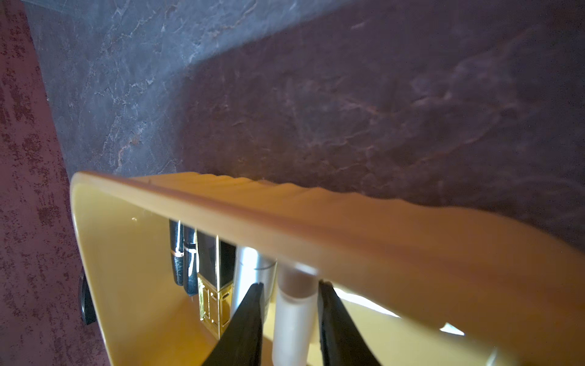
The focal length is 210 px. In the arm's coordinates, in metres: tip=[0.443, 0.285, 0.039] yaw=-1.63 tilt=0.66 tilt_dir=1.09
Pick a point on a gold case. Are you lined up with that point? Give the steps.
Gold case: at (215, 304)
Spot straight below the gripper: (291, 294)
Offset right in the picture ≈ -0.054 m
Offset up in the picture ≈ -0.030 m
Picture right, in the arm's axes = (cos(yaw), sin(yaw)) = (cos(-1.63), sin(-1.63)) = (-0.059, -0.998)
Picture up, in the arm's axes = (-sin(yaw), cos(yaw)) = (0.998, -0.059)
Move = offset right * picture right + offset up * picture up = -0.054 * (-0.059, -0.998) + (-0.030) * (0.998, -0.059) = (-0.027, 0.056) m
Goal = tip + move = (0.443, 0.285) + (-0.027, 0.056) = (0.416, 0.341) m
Distance to move = sqrt((-0.027)^2 + 0.056^2) = 0.062 m
Lined up (within 0.02 m)? 0.062 >= 0.02, so no
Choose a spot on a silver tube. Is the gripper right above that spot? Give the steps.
Silver tube: at (250, 269)
Spot straight below the gripper: (291, 294)
Offset right in the picture ≈ -0.023 m
Offset up in the picture ≈ 0.005 m
Picture right, in the arm's axes = (cos(yaw), sin(yaw)) = (cos(-1.63), sin(-1.63)) = (-0.059, -0.998)
Picture up, in the arm's axes = (-sin(yaw), cos(yaw)) = (0.998, -0.059)
Move = offset right * picture right + offset up * picture up = -0.023 * (-0.059, -0.998) + 0.005 * (0.998, -0.059) = (0.006, 0.023) m
Goal = tip + move = (0.443, 0.285) + (0.006, 0.023) = (0.449, 0.308) m
Distance to move = sqrt(0.006^2 + 0.023^2) = 0.024 m
Lined up (within 0.02 m)? 0.024 >= 0.02, so no
